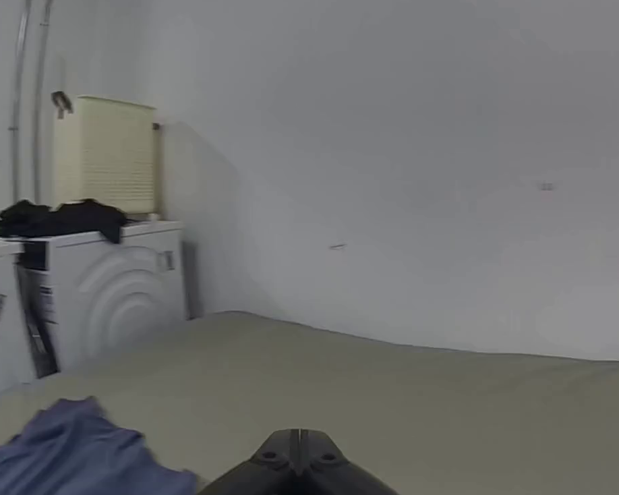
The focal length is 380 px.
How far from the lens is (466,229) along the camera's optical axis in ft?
3.436

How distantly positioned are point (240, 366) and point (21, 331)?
24.35 inches

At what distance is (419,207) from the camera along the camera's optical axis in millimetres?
1106

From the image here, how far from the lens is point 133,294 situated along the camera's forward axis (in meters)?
1.196

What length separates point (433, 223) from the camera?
1092 millimetres

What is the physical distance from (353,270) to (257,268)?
0.379 m

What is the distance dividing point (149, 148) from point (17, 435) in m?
1.235

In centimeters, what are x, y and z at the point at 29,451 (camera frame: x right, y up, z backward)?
(-48.7, -34.7, -48.3)

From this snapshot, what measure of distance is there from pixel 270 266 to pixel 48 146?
1365 mm

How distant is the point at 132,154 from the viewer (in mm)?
1406

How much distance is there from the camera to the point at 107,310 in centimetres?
109.3

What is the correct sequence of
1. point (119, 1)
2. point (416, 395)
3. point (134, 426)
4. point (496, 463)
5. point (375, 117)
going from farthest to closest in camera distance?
point (119, 1)
point (375, 117)
point (416, 395)
point (134, 426)
point (496, 463)

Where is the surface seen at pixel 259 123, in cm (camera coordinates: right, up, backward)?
(-18.0, 44.9, -133.9)

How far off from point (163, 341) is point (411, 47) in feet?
3.815

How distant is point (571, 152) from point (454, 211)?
38.5 cm

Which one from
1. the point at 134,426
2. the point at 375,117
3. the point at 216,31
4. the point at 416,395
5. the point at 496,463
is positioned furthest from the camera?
the point at 216,31

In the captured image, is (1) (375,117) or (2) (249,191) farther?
(2) (249,191)

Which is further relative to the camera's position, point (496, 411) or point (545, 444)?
point (496, 411)

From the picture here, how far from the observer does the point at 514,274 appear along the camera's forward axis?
3.249 ft

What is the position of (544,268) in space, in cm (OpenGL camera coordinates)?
(66.0, -5.1, -94.8)

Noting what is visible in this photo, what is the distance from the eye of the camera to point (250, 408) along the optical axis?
711 millimetres

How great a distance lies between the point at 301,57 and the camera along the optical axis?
1.231 metres

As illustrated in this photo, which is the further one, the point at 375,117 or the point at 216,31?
the point at 216,31
